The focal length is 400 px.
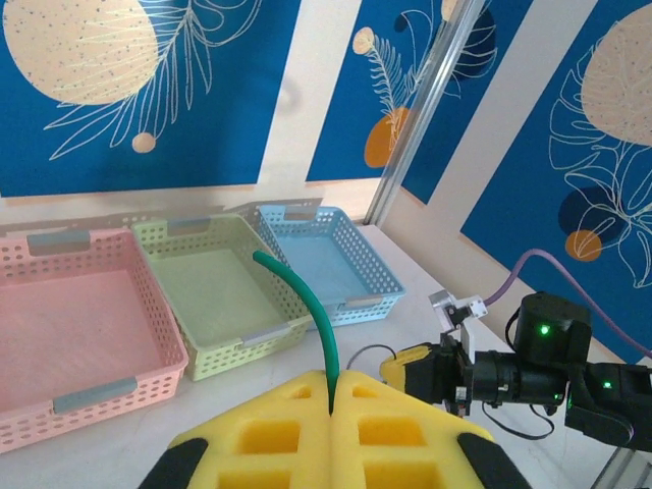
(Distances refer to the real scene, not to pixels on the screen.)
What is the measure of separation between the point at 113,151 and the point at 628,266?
2.898 feet

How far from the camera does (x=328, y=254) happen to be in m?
0.919

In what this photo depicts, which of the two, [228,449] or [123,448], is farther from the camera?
[123,448]

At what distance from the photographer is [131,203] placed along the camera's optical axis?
0.688 meters

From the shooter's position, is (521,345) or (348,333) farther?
(348,333)

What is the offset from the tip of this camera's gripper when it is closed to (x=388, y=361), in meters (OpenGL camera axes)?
(0.075, -0.109, -0.398)

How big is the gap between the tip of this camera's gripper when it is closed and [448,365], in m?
0.402

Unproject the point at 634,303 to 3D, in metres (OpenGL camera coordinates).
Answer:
(0.541, -0.104, -0.697)

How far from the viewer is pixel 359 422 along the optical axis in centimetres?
7.0

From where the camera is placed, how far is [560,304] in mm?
435

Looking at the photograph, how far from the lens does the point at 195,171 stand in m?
0.723

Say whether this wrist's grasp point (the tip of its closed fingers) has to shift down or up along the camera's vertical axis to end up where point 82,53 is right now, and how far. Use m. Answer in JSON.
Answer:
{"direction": "up", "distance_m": 0.282}

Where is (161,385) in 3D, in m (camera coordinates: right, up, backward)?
(-0.208, -0.179, -0.502)

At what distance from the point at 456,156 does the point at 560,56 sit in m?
0.275

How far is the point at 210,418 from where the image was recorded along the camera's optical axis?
1.750 ft

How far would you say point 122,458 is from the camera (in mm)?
461

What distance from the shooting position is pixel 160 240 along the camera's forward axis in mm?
717

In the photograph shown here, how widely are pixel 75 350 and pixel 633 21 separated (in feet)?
3.263

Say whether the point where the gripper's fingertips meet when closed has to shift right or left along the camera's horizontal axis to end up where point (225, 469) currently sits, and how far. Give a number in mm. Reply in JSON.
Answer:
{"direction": "left", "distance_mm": 16}

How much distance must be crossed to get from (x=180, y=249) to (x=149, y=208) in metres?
0.093

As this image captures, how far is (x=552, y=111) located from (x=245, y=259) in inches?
25.93

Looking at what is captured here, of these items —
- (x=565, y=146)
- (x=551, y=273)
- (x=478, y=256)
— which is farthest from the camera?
(x=478, y=256)

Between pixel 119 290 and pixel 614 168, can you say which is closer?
pixel 119 290

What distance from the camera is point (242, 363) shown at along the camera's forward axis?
1.996ft

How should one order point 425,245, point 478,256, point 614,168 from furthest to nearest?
1. point 425,245
2. point 478,256
3. point 614,168

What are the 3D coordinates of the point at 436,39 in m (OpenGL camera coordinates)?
(0.240, 0.448, -0.870)

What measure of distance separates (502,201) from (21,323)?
2.893 feet
